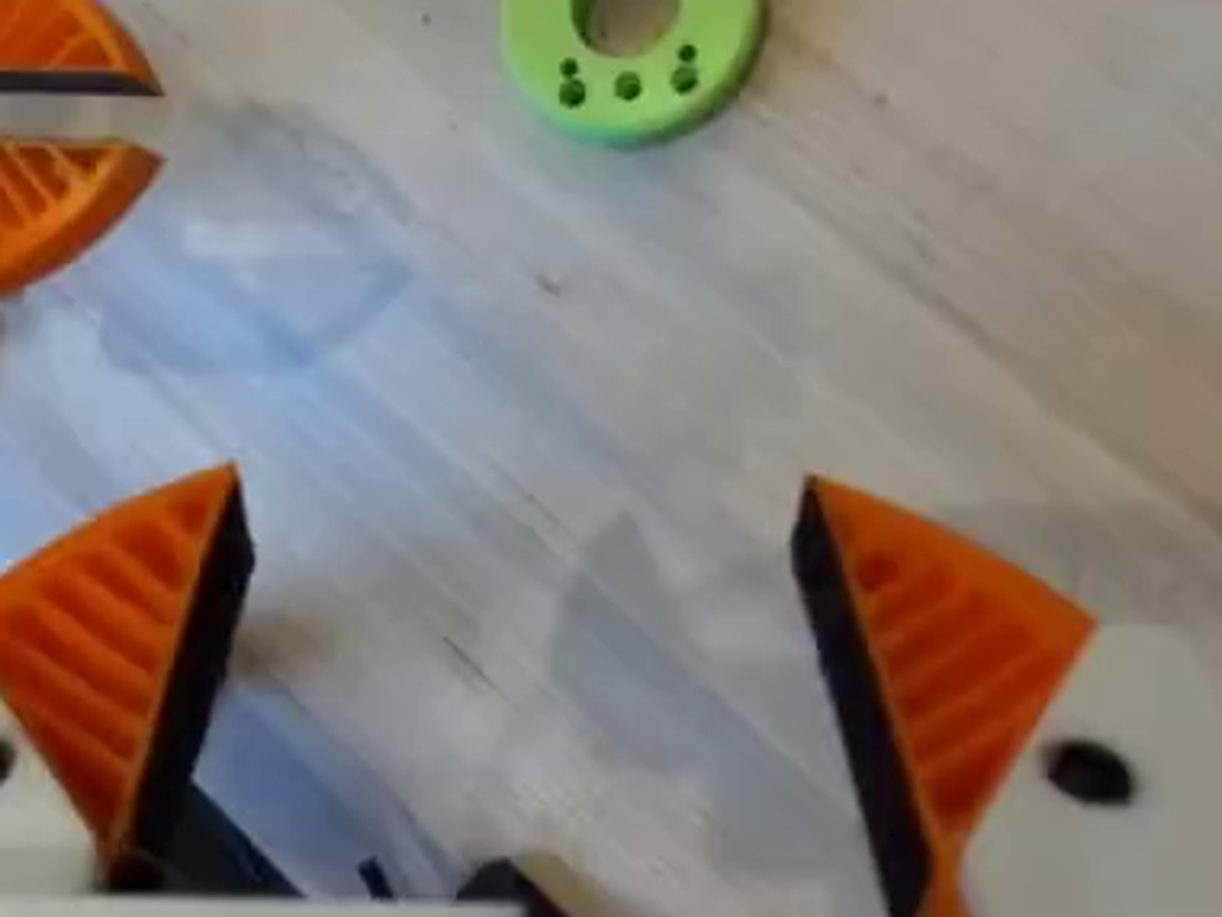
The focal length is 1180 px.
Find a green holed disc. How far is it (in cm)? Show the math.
Position in the image: (615, 98)
Opposite edges: (503, 24), (760, 24)
Apparent span = 760 − 503 = 257 px
True span ≈ 8.8 cm
Depth = focal length × true span ÷ apparent span = 1180 × 8.8 ÷ 257 = 40.4 cm
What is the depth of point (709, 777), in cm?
40.9
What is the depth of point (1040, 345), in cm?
38.0
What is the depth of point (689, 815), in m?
0.411
